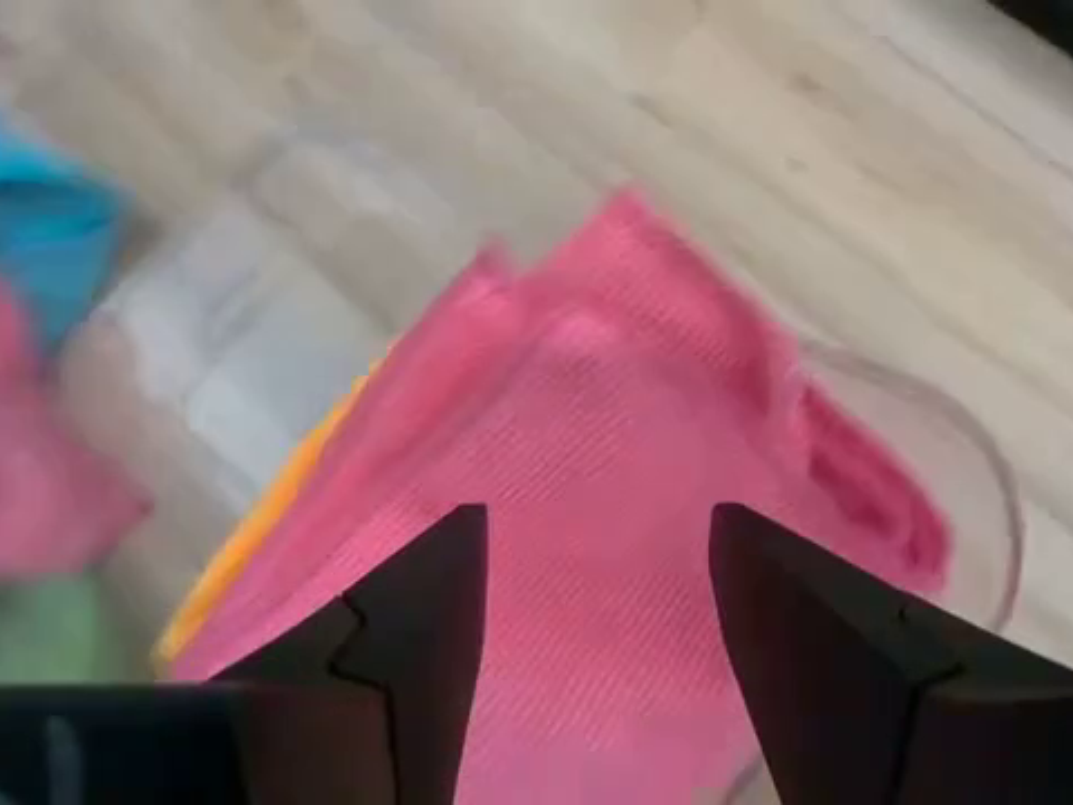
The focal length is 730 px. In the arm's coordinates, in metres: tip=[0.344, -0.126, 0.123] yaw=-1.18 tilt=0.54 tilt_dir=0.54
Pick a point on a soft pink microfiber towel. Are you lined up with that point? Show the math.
Soft pink microfiber towel: pixel (589, 399)
Spot straight below the gripper: (611, 533)
Error right in the picture ≈ -0.005 m
Error up in the picture ≈ 0.028 m
Picture right, in the arm's axes = (cos(yaw), sin(yaw)) = (cos(-1.18), sin(-1.18)) = (0.381, -0.925)
Picture up, in the arm's axes = (-sin(yaw), cos(yaw)) = (0.925, 0.381)
Move = error right * picture right + error up * picture up = -0.005 * (0.381, -0.925) + 0.028 * (0.925, 0.381) = (0.024, 0.015) m
Goal = tip + move = (0.344, -0.126) + (0.024, 0.015) = (0.368, -0.111) m
Length of the move = sqrt(0.024^2 + 0.015^2) = 0.028 m
Lined up (within 0.02 m)? 0.028 >= 0.02, so no
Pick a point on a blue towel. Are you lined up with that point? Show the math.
Blue towel: pixel (34, 213)
Spot straight below the gripper: (611, 533)
Error right in the picture ≈ -0.195 m
Error up in the picture ≈ 0.109 m
Picture right, in the arm's axes = (cos(yaw), sin(yaw)) = (cos(-1.18), sin(-1.18)) = (0.381, -0.925)
Picture up, in the arm's axes = (-sin(yaw), cos(yaw)) = (0.925, 0.381)
Move = error right * picture right + error up * picture up = -0.195 * (0.381, -0.925) + 0.109 * (0.925, 0.381) = (0.027, 0.222) m
Goal = tip + move = (0.344, -0.126) + (0.027, 0.222) = (0.371, 0.096) m
Length of the move = sqrt(0.027^2 + 0.222^2) = 0.224 m
Lined up (within 0.02 m)? 0.224 >= 0.02, so no
